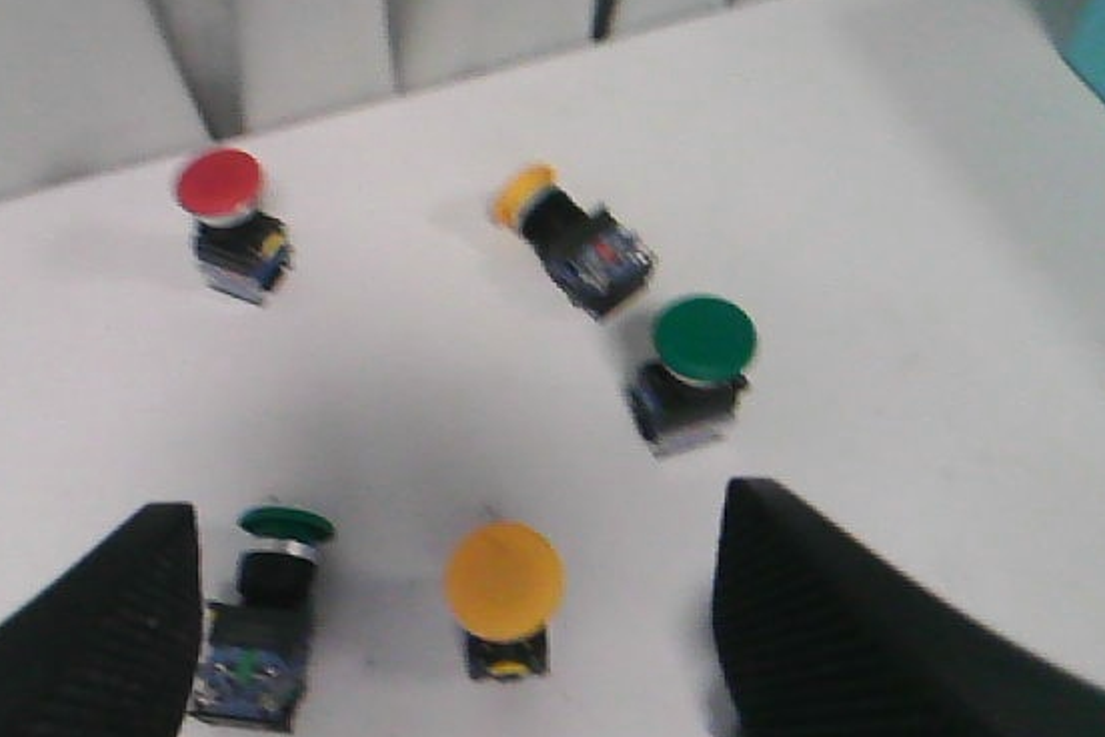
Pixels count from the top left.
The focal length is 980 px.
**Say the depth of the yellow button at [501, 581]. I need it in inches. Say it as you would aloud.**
twelve inches

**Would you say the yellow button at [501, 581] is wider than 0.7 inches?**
yes

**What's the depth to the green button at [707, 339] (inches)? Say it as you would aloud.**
fourteen inches

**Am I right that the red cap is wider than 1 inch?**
yes

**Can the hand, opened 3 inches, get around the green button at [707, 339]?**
yes

